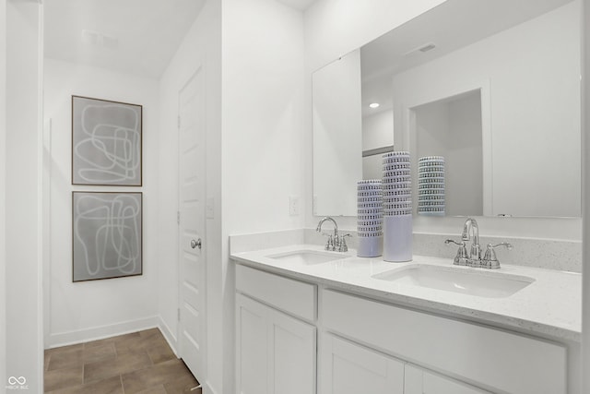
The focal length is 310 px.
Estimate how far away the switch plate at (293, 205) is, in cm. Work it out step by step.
Opposite edges: (293, 196), (294, 216)
Physical size ≈ 13.3 cm
Size in pixels = √((294 - 293)² + (216 - 196)²) = 20 px
Depth = focal length · physical size / size in pixels = 310 · 13.3 / 20 = 206.2 cm
